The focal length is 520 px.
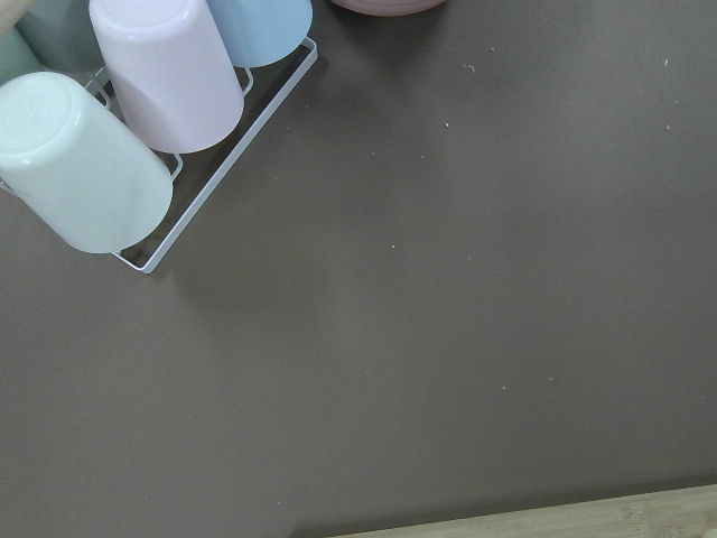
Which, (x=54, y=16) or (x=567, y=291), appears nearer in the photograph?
(x=54, y=16)

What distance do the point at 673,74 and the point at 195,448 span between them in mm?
480

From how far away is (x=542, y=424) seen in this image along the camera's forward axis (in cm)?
37.8

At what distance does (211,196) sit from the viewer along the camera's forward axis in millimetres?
404

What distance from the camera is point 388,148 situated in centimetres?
41.4

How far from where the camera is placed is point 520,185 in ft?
1.346

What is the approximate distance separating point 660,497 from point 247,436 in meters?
0.291

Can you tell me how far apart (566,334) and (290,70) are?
29.7cm

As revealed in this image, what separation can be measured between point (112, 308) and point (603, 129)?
1.336ft

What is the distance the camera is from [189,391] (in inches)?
14.83

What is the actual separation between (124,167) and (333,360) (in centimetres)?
19.3

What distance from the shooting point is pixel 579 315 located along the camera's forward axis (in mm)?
393

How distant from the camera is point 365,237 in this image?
40.0cm

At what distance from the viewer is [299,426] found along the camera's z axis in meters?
0.374

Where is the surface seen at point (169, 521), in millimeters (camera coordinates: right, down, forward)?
(-131, 173, 361)

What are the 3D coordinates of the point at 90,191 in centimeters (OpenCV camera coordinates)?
(-13.7, -4.1, 26.5)

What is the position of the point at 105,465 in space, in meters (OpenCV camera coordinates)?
(-0.178, 0.136, 0.366)

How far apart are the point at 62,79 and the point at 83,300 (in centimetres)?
19.0

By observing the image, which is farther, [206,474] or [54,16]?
[206,474]

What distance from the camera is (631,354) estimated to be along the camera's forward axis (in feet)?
1.274
